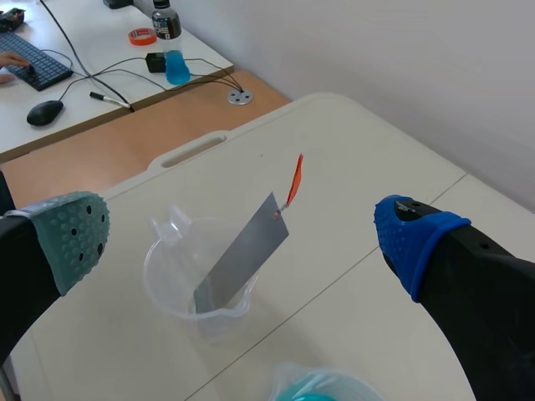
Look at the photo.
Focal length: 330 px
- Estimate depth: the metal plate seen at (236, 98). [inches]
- 36.3 in
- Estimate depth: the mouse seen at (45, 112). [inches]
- 32.5 in
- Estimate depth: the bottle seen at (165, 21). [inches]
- 32.1 in
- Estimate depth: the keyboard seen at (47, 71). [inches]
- 37.7 in
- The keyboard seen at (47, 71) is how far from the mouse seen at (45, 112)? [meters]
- 0.224 m
